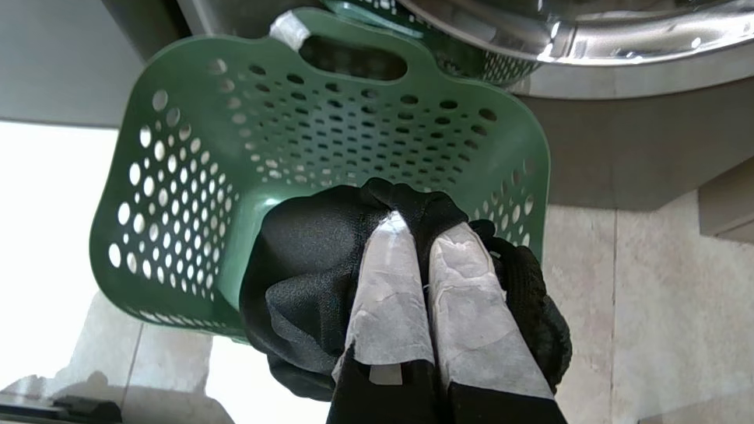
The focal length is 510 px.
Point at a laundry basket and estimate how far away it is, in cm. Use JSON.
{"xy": [253, 129], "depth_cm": 60.2}
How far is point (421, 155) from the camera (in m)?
0.596
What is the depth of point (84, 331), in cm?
68.7
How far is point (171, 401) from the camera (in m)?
0.669
